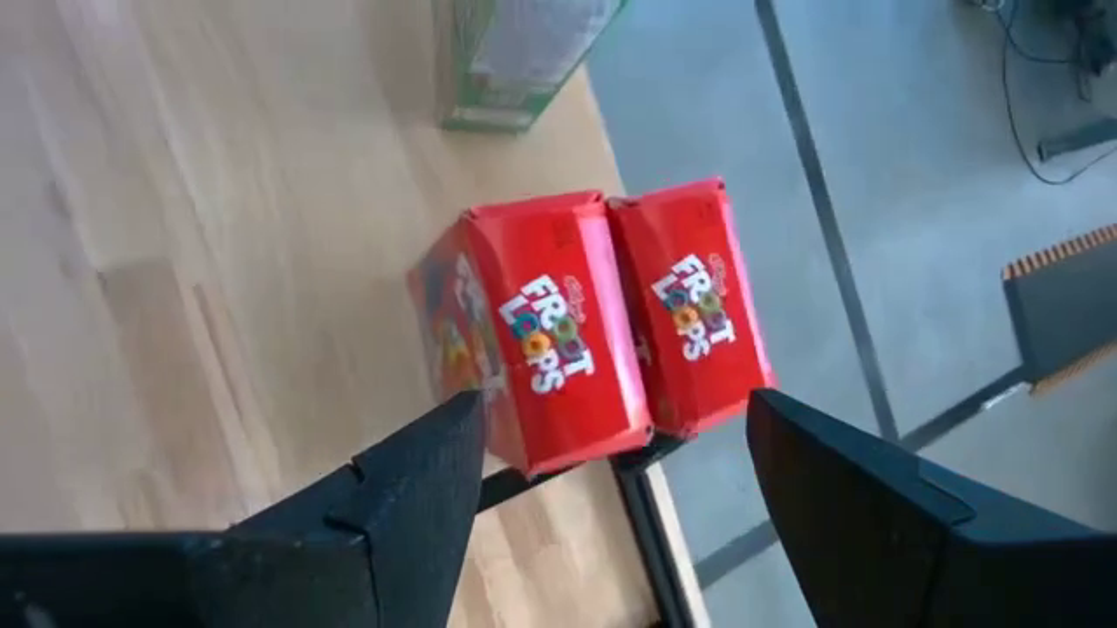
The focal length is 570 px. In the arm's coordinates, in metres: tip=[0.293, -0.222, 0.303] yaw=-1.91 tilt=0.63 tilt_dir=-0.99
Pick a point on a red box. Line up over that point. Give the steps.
Red box: at (513, 281)
Spot straight below the gripper: (544, 405)
Gap right in the picture ≈ -0.008 m
Gap up in the picture ≈ 0.032 m
Picture right, in the arm's axes = (cos(yaw), sin(yaw)) = (cos(-1.91), sin(-1.91)) = (-0.333, -0.943)
Picture up, in the arm's axes = (-sin(yaw), cos(yaw)) = (0.943, -0.333)
Move = gap right × picture right + gap up × picture up = -0.008 × (-0.333, -0.943) + 0.032 × (0.943, -0.333) = (0.033, -0.003) m
Goal = tip + move = (0.293, -0.222) + (0.033, -0.003) = (0.326, -0.225) m
Length of the move = √(0.033² + (-0.003)²) = 0.033 m
Lined up before the move (within 0.02 m)? 0.033 ≥ 0.02, so no
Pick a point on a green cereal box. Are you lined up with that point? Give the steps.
Green cereal box: at (513, 42)
Spot straight below the gripper: (544, 405)
Gap right in the picture ≈ 0.001 m
Gap up in the picture ≈ 0.123 m
Picture right, in the arm's axes = (cos(yaw), sin(yaw)) = (cos(-1.91), sin(-1.91)) = (-0.333, -0.943)
Picture up, in the arm's axes = (-sin(yaw), cos(yaw)) = (0.943, -0.333)
Move = gap right × picture right + gap up × picture up = 0.001 × (-0.333, -0.943) + 0.123 × (0.943, -0.333) = (0.116, -0.042) m
Goal = tip + move = (0.293, -0.222) + (0.116, -0.042) = (0.409, -0.264) m
Length of the move = √(0.116² + (-0.042)²) = 0.123 m
Lined up (within 0.02 m)? 0.123 ≥ 0.02, so no
